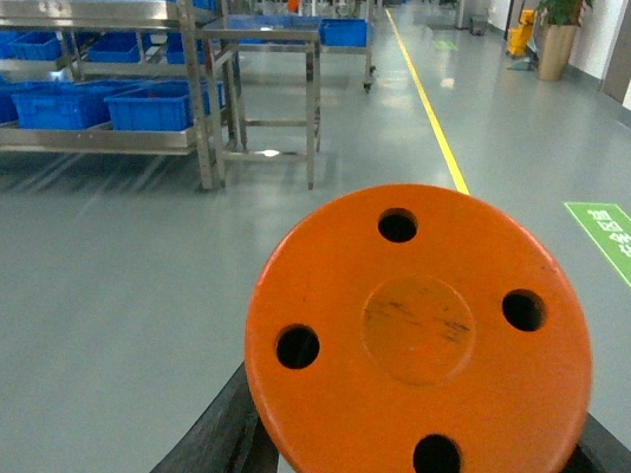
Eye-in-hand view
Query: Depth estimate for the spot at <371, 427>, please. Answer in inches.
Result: Approx. 2.5 inches
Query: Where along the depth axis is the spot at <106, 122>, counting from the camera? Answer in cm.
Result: Approx. 237.8 centimeters
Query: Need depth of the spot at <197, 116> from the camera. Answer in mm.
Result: Approx. 2244 millimeters
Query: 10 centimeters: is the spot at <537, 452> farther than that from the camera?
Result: No
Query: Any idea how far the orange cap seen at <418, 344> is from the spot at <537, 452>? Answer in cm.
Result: Approx. 2.1 centimeters
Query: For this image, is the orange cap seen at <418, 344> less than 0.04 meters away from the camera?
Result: No
